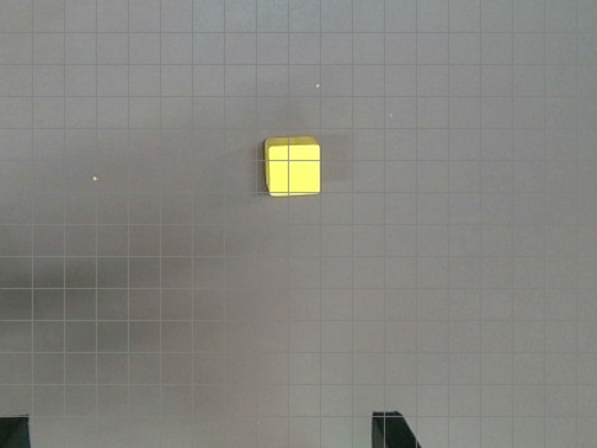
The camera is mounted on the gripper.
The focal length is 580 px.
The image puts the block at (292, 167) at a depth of fifty-six centimetres.
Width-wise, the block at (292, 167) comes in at five centimetres.
